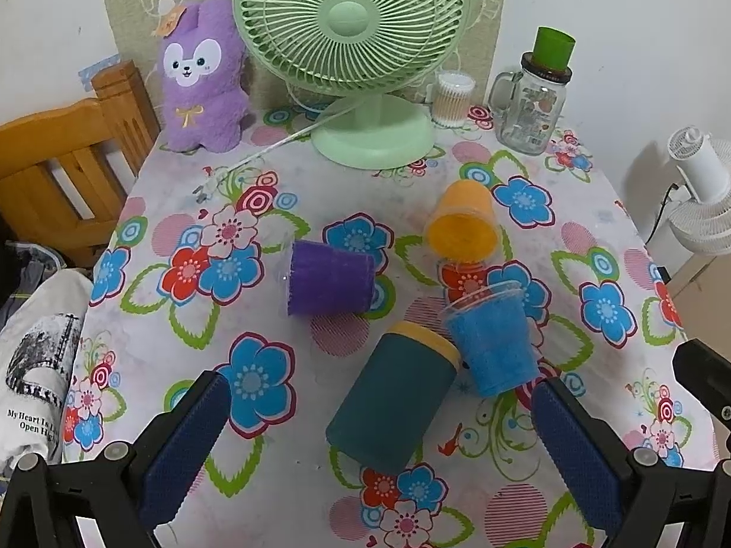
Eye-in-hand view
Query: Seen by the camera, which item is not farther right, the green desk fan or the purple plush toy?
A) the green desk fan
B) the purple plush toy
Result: B
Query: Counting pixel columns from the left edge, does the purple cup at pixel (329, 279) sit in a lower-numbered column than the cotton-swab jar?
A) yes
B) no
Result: A
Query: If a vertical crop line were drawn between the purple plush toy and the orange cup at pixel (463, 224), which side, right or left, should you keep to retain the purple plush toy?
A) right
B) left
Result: B
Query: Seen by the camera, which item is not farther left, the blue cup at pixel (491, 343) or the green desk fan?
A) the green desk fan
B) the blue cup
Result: B
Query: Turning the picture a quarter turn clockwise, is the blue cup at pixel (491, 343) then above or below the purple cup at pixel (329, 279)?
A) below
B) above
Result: A
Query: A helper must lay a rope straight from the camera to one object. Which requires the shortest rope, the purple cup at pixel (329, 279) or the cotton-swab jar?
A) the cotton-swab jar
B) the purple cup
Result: B
